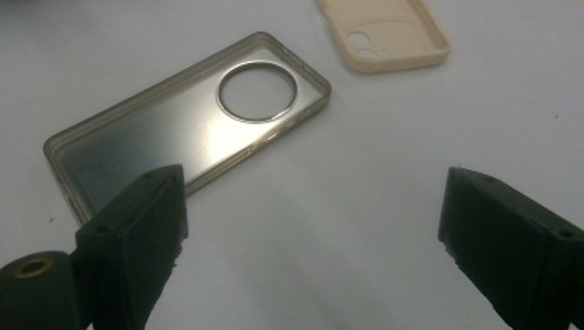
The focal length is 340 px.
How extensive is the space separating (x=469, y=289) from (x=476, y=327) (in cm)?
1.7

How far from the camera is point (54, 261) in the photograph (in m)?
0.061

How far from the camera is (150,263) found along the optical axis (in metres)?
0.073

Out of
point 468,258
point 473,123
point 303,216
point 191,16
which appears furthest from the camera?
point 191,16

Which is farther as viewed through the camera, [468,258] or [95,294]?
[468,258]

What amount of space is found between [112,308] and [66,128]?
0.190m

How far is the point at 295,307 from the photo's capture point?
16.4cm

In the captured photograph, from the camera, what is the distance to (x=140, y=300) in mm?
69

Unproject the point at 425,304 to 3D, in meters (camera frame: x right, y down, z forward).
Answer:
(0.065, 0.067, 0.168)

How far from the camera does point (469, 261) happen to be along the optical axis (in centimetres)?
8.6

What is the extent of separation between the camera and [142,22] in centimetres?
26.8

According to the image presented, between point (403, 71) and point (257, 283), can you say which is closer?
point (257, 283)

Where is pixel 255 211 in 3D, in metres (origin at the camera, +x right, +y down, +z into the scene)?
(-0.020, 0.026, 0.190)

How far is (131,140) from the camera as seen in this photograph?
20.9 cm

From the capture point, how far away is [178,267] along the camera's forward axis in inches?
6.73

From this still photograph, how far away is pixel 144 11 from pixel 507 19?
0.307 m

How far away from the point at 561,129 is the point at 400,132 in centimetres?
10.9

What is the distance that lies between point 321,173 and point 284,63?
0.314 feet

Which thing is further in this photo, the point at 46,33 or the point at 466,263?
the point at 46,33

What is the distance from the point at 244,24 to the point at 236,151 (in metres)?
0.123

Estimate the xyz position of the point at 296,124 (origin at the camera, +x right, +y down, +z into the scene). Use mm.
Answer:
(3, -26, 223)

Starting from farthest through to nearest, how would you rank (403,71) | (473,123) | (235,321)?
(403,71)
(473,123)
(235,321)

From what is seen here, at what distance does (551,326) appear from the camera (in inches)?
2.74
